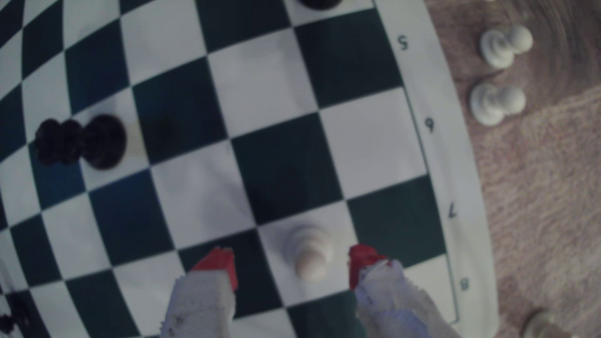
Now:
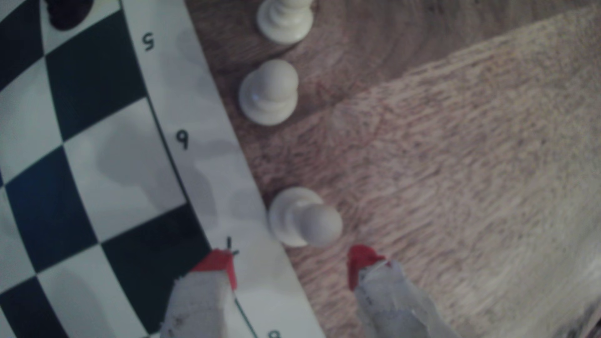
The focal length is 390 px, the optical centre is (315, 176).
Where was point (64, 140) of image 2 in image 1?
[320, 107]
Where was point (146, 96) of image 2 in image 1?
[402, 86]
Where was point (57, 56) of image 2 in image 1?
[308, 31]
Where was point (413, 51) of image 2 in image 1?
[565, 87]
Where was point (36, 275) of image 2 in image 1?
[258, 226]
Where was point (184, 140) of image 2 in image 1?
[430, 126]
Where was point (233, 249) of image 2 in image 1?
[452, 212]
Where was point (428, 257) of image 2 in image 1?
[560, 232]
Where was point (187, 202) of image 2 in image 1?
[427, 173]
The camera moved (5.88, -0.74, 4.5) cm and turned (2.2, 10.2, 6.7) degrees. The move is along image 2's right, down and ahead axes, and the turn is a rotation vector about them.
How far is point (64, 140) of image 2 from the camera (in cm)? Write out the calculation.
Match in image 1: (320, 107)
Lens distortion: too large to triangulate
Depth: about 10.5 cm
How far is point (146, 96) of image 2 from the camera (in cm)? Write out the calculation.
Match in image 1: (402, 86)
Lens distortion: too large to triangulate
Depth: about 11.2 cm
